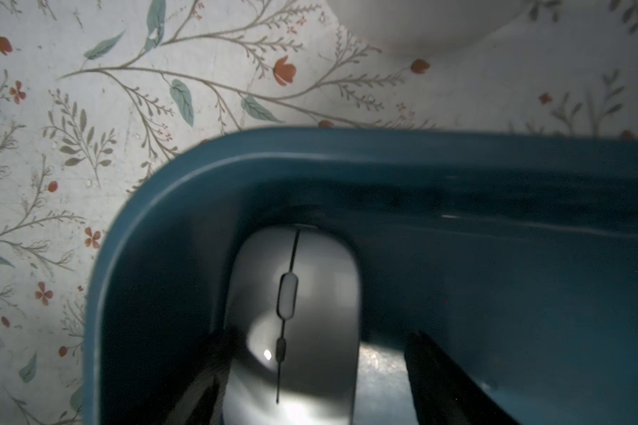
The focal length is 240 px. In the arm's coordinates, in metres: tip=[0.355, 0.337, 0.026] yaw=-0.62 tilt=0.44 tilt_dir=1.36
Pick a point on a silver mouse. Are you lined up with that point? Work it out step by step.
Silver mouse: pixel (292, 312)
Spot straight below the gripper: (323, 344)
Gap right in the image ~ -0.010 m
Gap up in the image ~ 0.015 m
Image right, in the arm's axes = (cos(yaw), sin(yaw)) = (cos(-0.62), sin(-0.62)) = (0.814, -0.581)
Image up, in the arm's axes = (-sin(yaw), cos(yaw)) = (0.581, 0.814)
Move = gap right * image right + gap up * image up = -0.010 * (0.814, -0.581) + 0.015 * (0.581, 0.814) = (0.001, 0.018) m
New position = tip + move = (0.355, 0.337) + (0.001, 0.018) = (0.356, 0.355) m
Length of the move = sqrt(0.001**2 + 0.018**2) = 0.018 m
Lined up (within 0.02 m)? 0.018 < 0.02, so yes
